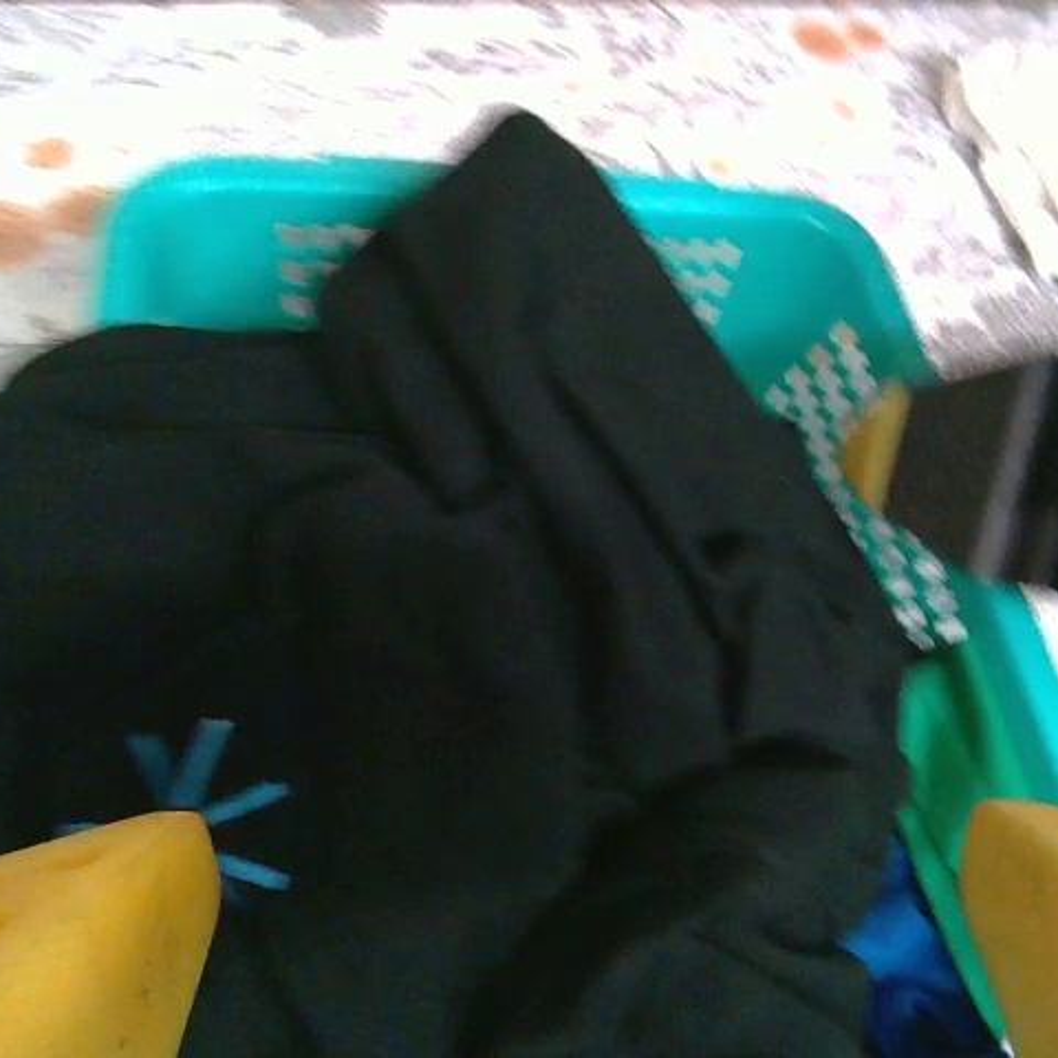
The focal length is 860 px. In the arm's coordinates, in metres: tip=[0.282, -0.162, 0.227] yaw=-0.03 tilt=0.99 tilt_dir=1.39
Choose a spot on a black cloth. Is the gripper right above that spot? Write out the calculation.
Black cloth: at (512, 594)
Where the gripper would land: (477, 927)
Gap right in the picture ≈ 0.003 m
Gap up in the picture ≈ 0.069 m
Picture right, in the arm's axes = (cos(yaw), sin(yaw)) = (cos(-0.03), sin(-0.03)) = (1.000, -0.030)
Picture up, in the arm's axes = (-sin(yaw), cos(yaw)) = (0.030, 1.000)
Move = gap right × picture right + gap up × picture up = 0.003 × (1.000, -0.030) + 0.069 × (0.030, 1.000) = (0.005, 0.069) m
Target = tip + move = (0.282, -0.162) + (0.005, 0.069) = (0.287, -0.093) m
Distance to move = √(0.005² + 0.069²) = 0.069 m
Lined up (within 0.02 m)? 0.069 ≥ 0.02, so no
